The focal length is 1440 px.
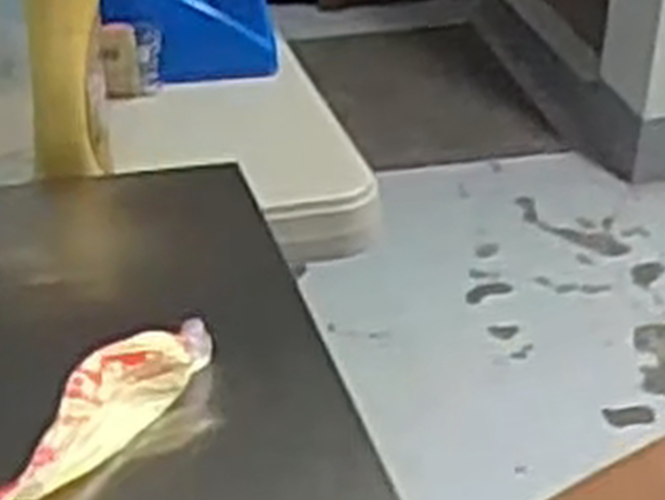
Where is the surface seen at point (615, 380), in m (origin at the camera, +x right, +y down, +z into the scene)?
(0.381, 0.178, 1.994)

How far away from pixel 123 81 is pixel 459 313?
1132 mm

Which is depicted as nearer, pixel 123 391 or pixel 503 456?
pixel 123 391

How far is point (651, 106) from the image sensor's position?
7.736ft

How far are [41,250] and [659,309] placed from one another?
1360 millimetres

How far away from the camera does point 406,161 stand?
2.482m

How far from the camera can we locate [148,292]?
3.315 ft

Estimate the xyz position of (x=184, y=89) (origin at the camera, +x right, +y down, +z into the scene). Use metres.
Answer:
(-0.112, -0.121, 1.084)

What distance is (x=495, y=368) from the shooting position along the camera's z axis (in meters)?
2.011

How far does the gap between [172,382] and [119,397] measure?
0.091ft

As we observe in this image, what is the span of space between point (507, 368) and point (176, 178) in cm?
119.0

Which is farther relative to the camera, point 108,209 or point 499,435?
point 499,435

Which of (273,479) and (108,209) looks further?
(108,209)

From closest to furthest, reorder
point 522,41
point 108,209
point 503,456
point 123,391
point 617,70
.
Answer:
1. point 123,391
2. point 108,209
3. point 503,456
4. point 617,70
5. point 522,41

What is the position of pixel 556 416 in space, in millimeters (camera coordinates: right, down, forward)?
(291, 218, 1916)

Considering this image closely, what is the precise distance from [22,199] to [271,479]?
1.054 feet

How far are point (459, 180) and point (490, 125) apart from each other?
181 mm

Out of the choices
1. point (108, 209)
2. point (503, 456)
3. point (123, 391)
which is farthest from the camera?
point (503, 456)

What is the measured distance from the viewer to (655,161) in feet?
7.908

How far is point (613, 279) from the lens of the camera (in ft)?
7.216

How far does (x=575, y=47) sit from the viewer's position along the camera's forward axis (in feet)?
9.288

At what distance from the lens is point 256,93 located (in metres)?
1.096

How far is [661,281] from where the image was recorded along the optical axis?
2191mm
